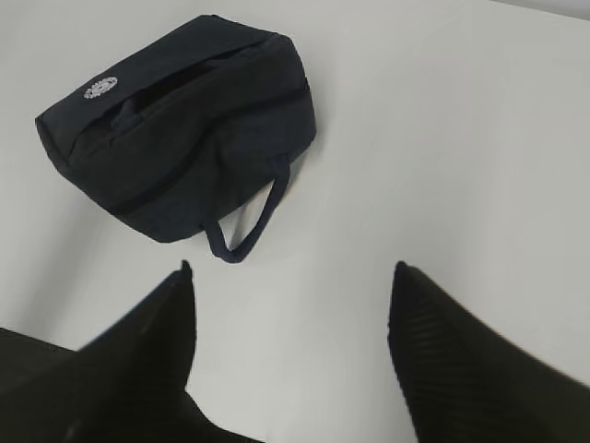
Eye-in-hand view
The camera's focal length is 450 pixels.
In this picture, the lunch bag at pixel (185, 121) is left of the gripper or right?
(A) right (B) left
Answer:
B
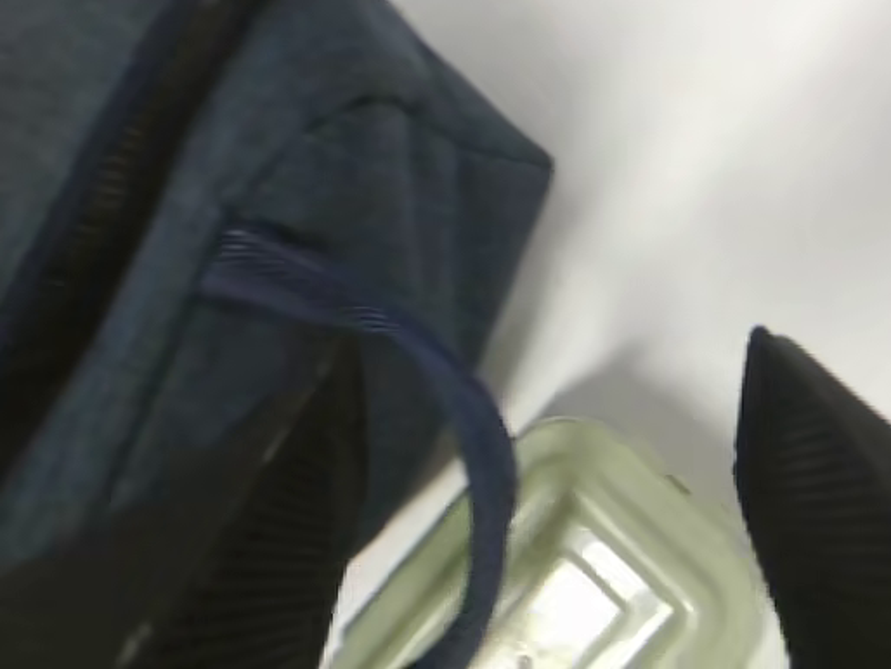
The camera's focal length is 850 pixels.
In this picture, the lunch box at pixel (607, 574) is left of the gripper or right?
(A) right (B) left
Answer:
A
